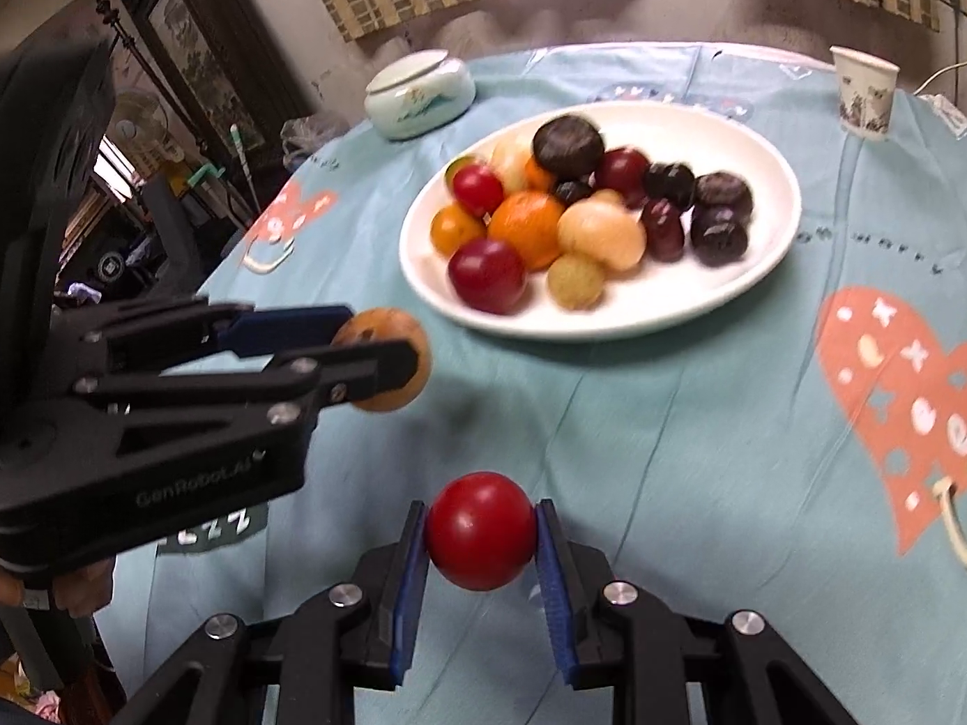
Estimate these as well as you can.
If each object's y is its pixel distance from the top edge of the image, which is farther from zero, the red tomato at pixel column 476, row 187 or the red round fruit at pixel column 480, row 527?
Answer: the red round fruit
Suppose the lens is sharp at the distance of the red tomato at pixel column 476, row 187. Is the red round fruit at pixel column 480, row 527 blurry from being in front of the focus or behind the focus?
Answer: in front of the focus
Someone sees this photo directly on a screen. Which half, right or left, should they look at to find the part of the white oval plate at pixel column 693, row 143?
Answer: right
